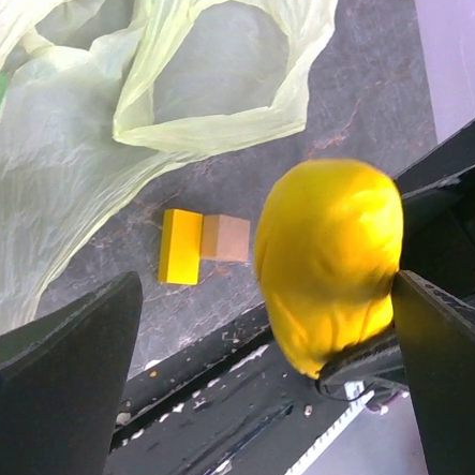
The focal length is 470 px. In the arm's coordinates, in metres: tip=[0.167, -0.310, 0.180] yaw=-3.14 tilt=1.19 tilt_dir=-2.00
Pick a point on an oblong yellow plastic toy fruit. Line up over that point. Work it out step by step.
Oblong yellow plastic toy fruit: at (329, 233)
Going straight down, the gripper lands at: (266, 284)
Error right in the image ~ -0.006 m (as if seen from straight overhead; perspective puts the point's pixel right of the landing spot)
Error up in the image ~ 0.013 m
Image right, in the arm's axes = (cos(yaw), sin(yaw)) = (cos(-3.14), sin(-3.14)) = (-1.000, -0.002)
Image up, in the arm's axes = (-sin(yaw), cos(yaw)) = (0.002, -1.000)
Move = error right * image right + error up * image up = -0.006 * (-1.000, -0.002) + 0.013 * (0.002, -1.000) = (0.006, -0.013) m
New position = tip + move = (0.167, -0.310) + (0.006, -0.013) = (0.173, -0.323) m
Length of the move = sqrt(0.006**2 + (-0.013)**2) = 0.014 m
Lined up to begin with (within 0.02 m)? 0.014 < 0.02, so yes
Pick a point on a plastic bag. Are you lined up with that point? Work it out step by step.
Plastic bag: at (180, 90)
Going straight down, the gripper lands at: (266, 284)
Error right in the image ~ 0.066 m (as if seen from straight overhead; perspective puts the point's pixel left of the landing spot)
Error up in the image ~ 0.129 m
Image right, in the arm's axes = (cos(yaw), sin(yaw)) = (cos(-3.14), sin(-3.14)) = (-1.000, -0.002)
Image up, in the arm's axes = (-sin(yaw), cos(yaw)) = (0.002, -1.000)
Move = error right * image right + error up * image up = 0.066 * (-1.000, -0.002) + 0.129 * (0.002, -1.000) = (-0.066, -0.129) m
New position = tip + move = (0.167, -0.310) + (-0.066, -0.129) = (0.101, -0.439) m
Length of the move = sqrt((-0.066)**2 + (-0.129)**2) = 0.145 m
Lined up (within 0.02 m)? 0.145 >= 0.02, so no
